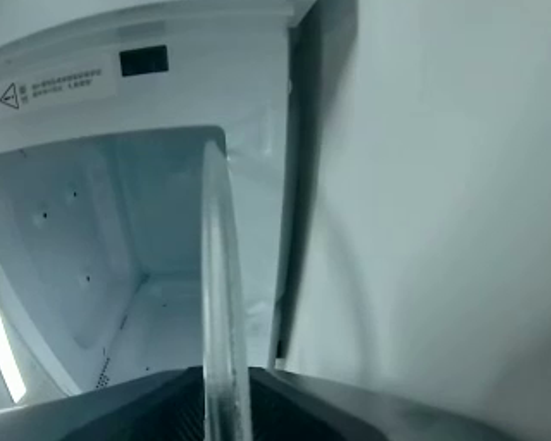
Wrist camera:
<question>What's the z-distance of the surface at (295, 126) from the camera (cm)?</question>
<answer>Estimated at 13.8 centimetres.</answer>
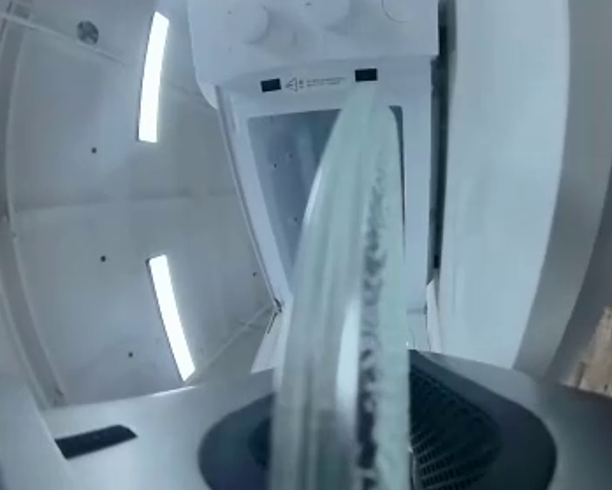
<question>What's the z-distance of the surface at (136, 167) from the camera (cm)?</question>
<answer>Estimated at 294.6 centimetres.</answer>
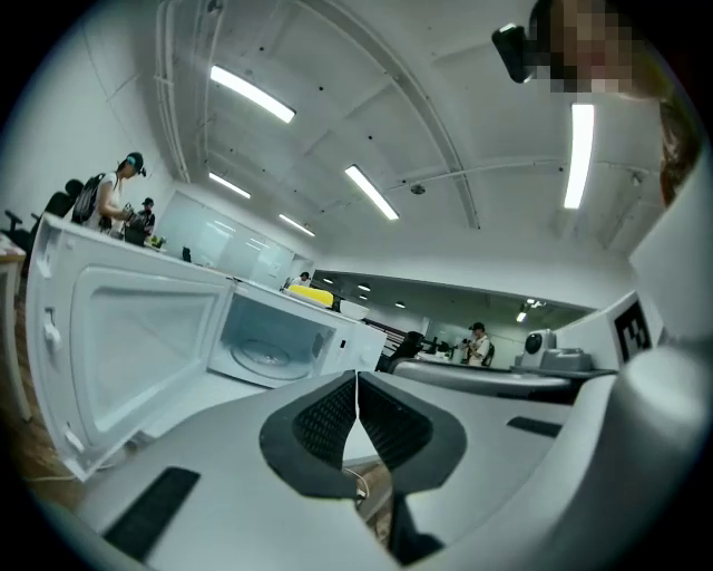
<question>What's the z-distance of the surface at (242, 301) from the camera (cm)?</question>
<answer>Estimated at 52.3 centimetres.</answer>
